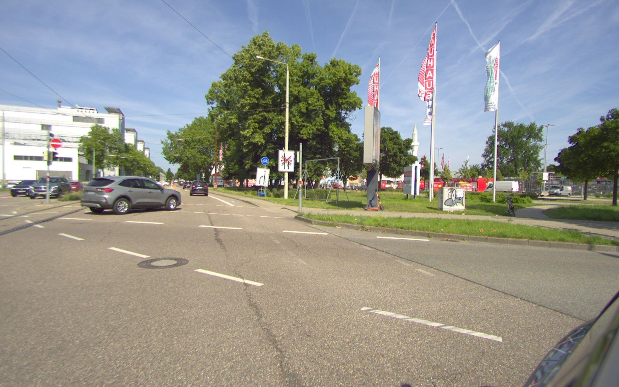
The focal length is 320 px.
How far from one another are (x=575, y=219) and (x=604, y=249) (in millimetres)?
7245

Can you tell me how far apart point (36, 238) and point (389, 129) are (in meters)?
38.4

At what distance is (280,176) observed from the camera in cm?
4723

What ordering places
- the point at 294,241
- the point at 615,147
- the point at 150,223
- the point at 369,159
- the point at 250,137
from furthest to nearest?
1. the point at 250,137
2. the point at 615,147
3. the point at 369,159
4. the point at 150,223
5. the point at 294,241

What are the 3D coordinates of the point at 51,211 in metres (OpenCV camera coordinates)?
(-11.47, 0.94, 14.46)

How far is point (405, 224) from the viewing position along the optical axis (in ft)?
35.0

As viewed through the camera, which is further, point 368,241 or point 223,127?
point 223,127

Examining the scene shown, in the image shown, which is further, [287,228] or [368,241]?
[287,228]

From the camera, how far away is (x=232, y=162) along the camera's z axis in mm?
48560

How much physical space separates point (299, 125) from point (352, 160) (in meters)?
13.0

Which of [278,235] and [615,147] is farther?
[615,147]

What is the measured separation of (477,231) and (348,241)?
4.20 metres

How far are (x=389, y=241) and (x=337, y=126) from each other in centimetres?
3696

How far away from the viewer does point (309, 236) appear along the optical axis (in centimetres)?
938

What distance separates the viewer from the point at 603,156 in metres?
23.3

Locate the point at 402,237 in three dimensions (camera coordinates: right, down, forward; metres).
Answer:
(2.86, 1.36, 9.39)

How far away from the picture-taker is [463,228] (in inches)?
399

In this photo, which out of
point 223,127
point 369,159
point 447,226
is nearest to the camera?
point 447,226

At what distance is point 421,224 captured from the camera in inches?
422

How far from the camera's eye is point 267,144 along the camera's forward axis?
45.6m

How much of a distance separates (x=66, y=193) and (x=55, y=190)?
2.69 m

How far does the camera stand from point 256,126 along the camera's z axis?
45008mm

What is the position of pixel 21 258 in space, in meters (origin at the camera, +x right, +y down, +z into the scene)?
(-5.24, 1.23, 5.91)
